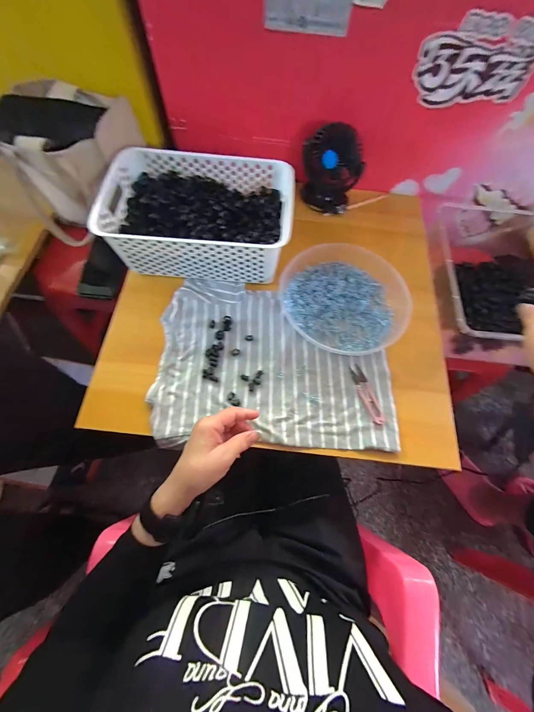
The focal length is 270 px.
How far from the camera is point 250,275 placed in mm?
493

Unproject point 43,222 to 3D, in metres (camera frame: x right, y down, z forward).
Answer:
(-0.477, -0.285, 0.583)

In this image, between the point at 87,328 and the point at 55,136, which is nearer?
the point at 55,136

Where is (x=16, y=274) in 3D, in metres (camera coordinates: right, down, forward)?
(-0.522, -0.170, 0.569)

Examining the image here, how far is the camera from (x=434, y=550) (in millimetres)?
847

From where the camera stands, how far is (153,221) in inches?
19.96

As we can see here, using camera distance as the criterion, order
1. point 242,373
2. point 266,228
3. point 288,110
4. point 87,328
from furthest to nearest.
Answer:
point 87,328, point 288,110, point 266,228, point 242,373

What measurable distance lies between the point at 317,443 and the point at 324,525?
0.15 m

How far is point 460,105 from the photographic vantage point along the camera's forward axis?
1.584 ft

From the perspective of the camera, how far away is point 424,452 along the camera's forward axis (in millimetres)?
470

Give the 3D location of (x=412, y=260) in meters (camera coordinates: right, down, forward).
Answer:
(0.356, -0.234, 0.669)

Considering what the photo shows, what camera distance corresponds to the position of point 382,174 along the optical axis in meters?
0.61

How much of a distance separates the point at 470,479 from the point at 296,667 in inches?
34.91

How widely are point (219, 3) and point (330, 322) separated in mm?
550

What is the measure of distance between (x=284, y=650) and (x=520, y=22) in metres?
0.82

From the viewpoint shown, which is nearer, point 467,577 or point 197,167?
point 197,167

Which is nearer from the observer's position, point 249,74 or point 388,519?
point 249,74

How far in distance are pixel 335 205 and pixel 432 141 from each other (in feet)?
0.68

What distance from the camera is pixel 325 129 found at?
1.697 ft

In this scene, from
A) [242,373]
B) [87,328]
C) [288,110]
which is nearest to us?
[242,373]

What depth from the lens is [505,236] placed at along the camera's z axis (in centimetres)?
70.6

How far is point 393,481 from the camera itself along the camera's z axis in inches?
35.96

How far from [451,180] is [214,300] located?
586 millimetres
